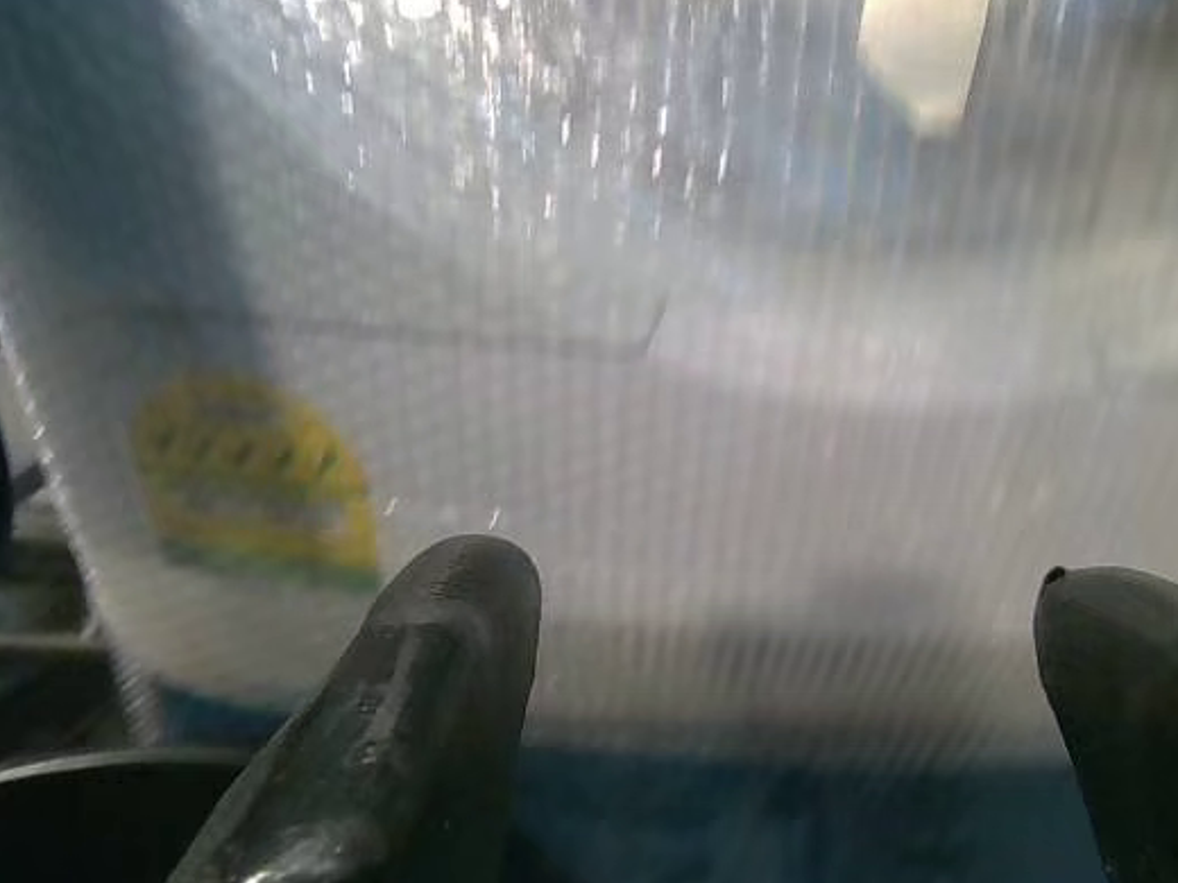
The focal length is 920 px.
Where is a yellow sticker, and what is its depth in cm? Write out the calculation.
Location: (252, 481)
Opposite edges: (138, 466), (368, 487)
Span in the image = √((368 − 138)² + (487 − 466)²) = 231 px
Physical span ≈ 7.8 cm
Distance = focal length × physical span / span in the image = 920 × 7.8 / 231 = 31.1 cm
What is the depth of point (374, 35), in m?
0.234
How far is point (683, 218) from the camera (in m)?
0.255
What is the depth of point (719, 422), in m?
0.280
